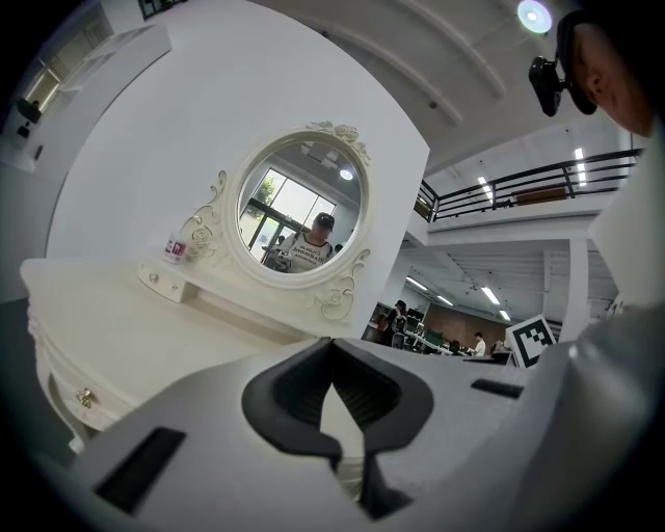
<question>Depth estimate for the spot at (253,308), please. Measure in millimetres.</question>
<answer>That's 384 mm.</answer>
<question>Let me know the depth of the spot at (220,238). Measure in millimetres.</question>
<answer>The spot at (220,238) sits about 441 mm away.</answer>
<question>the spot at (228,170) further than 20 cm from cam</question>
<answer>yes</answer>
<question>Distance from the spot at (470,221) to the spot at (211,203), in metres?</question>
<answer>Around 3.328 m.</answer>
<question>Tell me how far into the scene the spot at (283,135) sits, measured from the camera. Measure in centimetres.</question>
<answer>The camera is 47.5 cm from the spot at (283,135).</answer>
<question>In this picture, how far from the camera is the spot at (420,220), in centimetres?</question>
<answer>It's roughly 285.8 cm from the lens.</answer>
